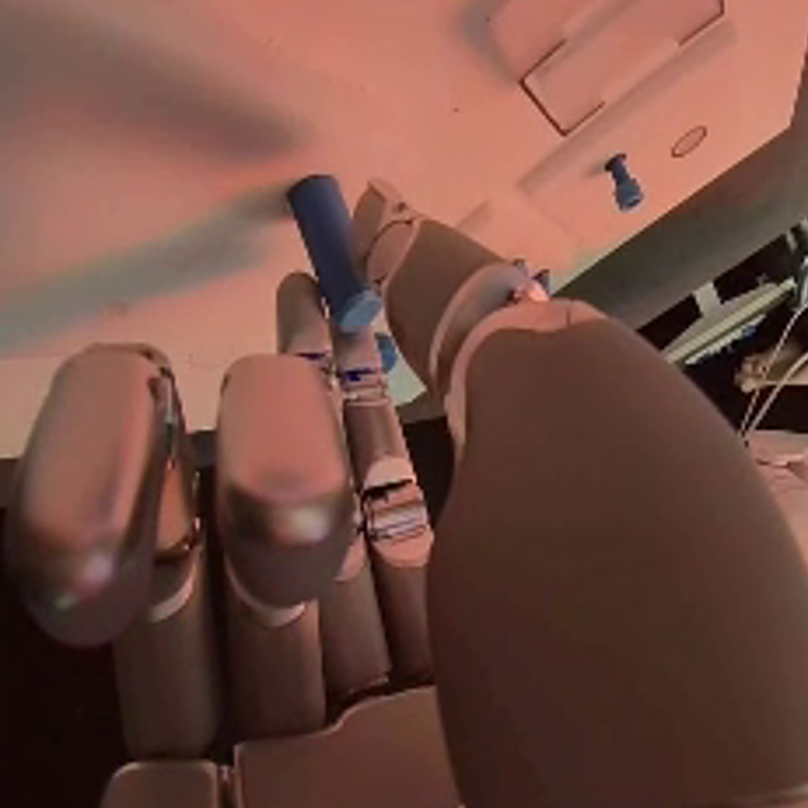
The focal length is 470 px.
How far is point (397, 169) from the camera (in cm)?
16.2
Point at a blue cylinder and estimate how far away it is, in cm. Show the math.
Location: (320, 208)
Edges: (307, 177), (362, 328)
Span in the image = sqrt((362 - 307)^2 + (328 - 177)^2) = 161 px
Real span: about 4.3 cm
Depth = focal length * real span / span in the image = 470 * 4.3 / 161 = 12.6 cm
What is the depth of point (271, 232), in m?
0.156
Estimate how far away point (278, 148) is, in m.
0.126
